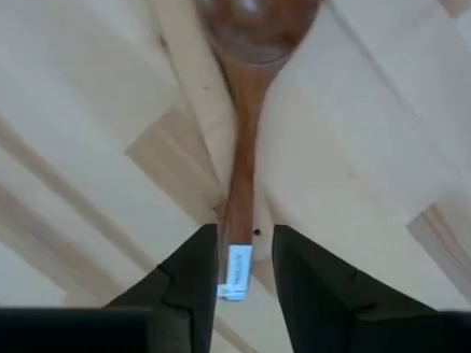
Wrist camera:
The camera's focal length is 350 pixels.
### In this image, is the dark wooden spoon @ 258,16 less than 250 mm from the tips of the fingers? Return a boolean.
true

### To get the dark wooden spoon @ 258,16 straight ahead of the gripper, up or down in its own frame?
up

